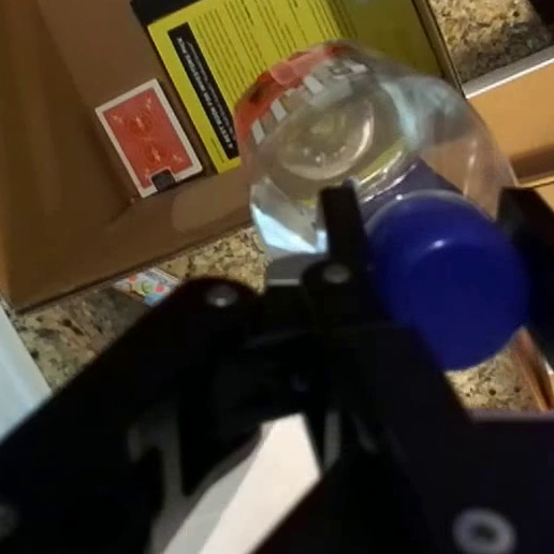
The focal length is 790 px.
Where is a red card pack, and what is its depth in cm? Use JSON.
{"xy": [144, 131], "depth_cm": 70.5}
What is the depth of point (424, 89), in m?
0.21
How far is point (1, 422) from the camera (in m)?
0.68
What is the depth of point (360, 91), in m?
0.22
